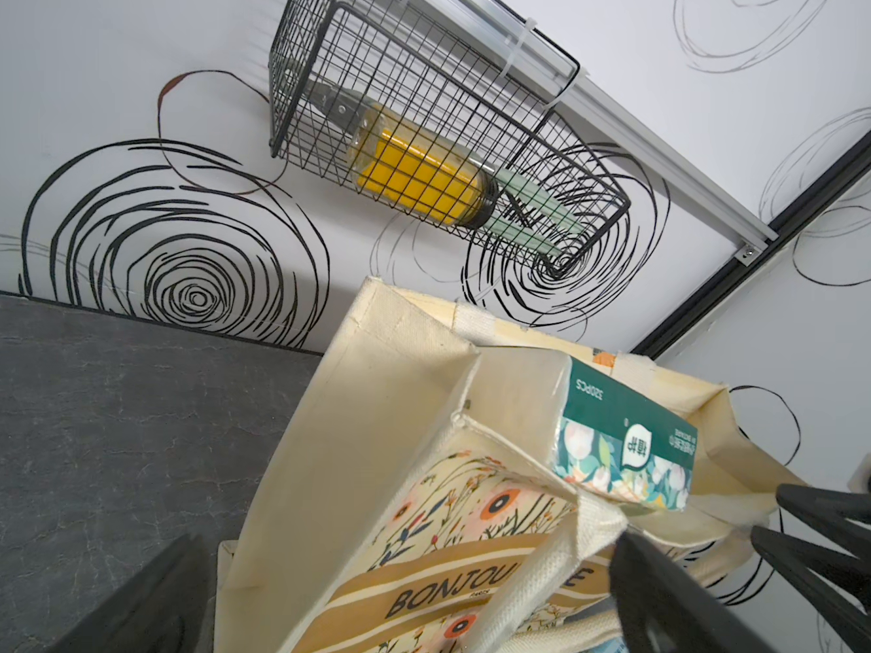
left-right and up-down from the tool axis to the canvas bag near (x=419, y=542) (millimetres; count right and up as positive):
4, -139
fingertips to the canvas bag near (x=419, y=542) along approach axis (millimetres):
102
